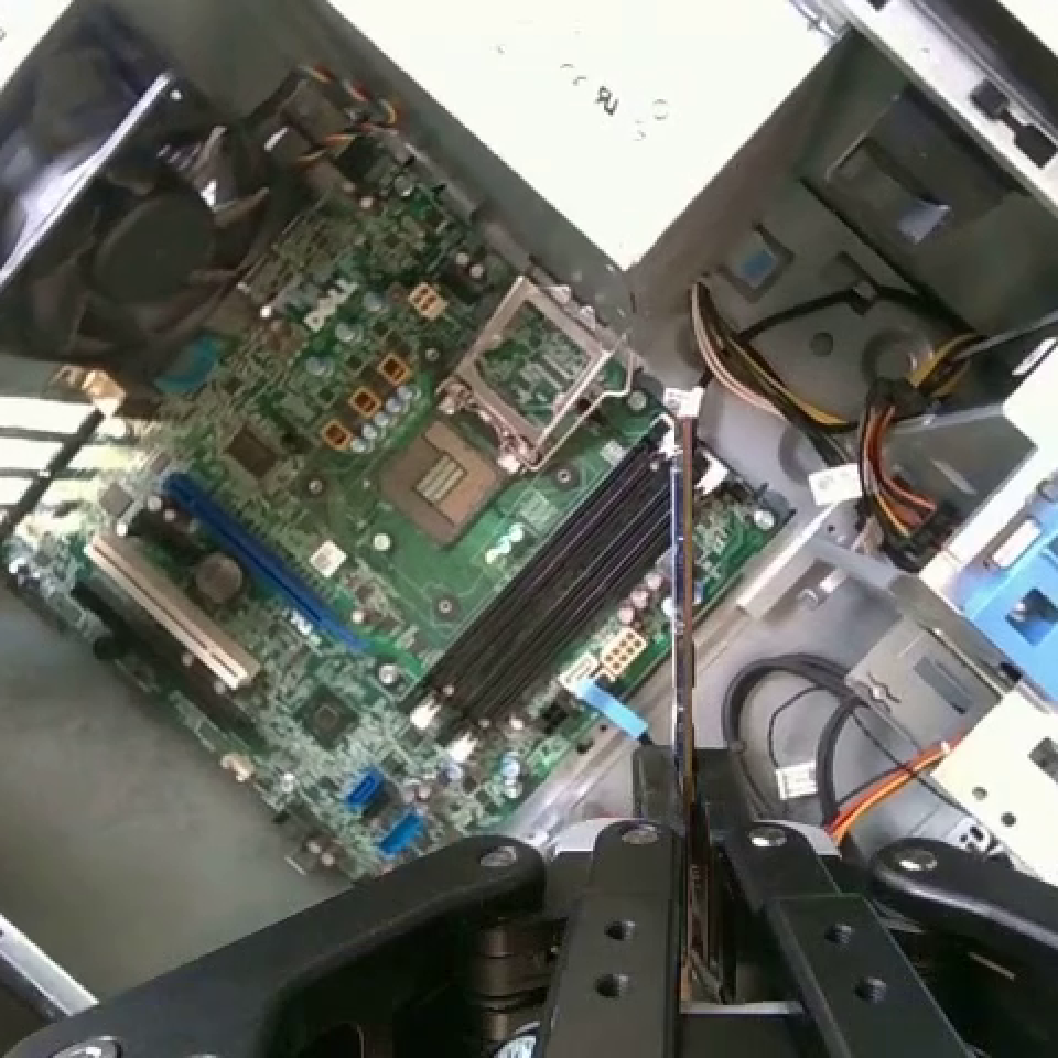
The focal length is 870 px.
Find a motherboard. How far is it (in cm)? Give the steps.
Position in the image: (373, 545)
Endpoints: (210, 750), (605, 332)
Span in the image = √((605 - 210)² + (750 - 332)²) = 575 px
Physical span ≈ 24.8 cm
Distance = focal length · physical span / span in the image = 870 · 24.8 / 575 = 37.5 cm
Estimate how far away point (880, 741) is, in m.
0.38
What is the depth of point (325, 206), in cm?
35.9
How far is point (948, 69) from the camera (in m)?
0.20
